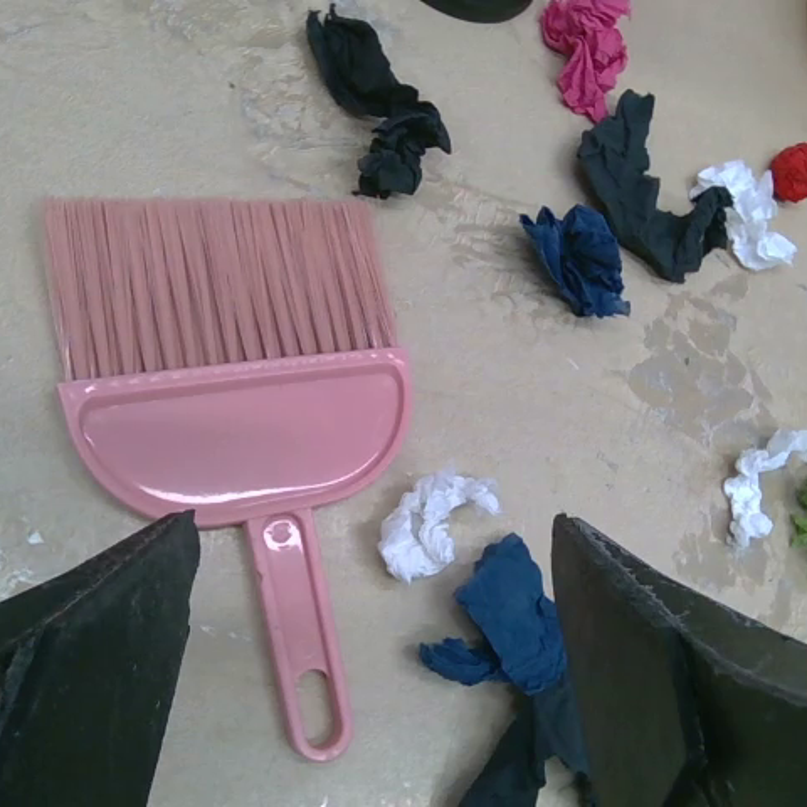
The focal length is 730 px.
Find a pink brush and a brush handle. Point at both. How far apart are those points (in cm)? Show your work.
Pink brush: pixel (236, 394), depth ≈ 25.2 cm
Brush handle: pixel (279, 533), depth ≈ 24.6 cm
Difference in the image plane ≈ 5.0 cm
Depth difference = 25.2 - 24.6 = 0.6 cm
Straight-line distance = sqrt(difference in the image plane^2 + depth difference^2) = sqrt(5.0^2 + 0.6^2) = 5.0 cm
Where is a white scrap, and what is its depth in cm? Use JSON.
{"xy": [419, 550], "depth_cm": 25.5}
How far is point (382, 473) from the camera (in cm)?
26.8
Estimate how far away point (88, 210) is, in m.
0.24
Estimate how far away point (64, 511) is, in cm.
21.8
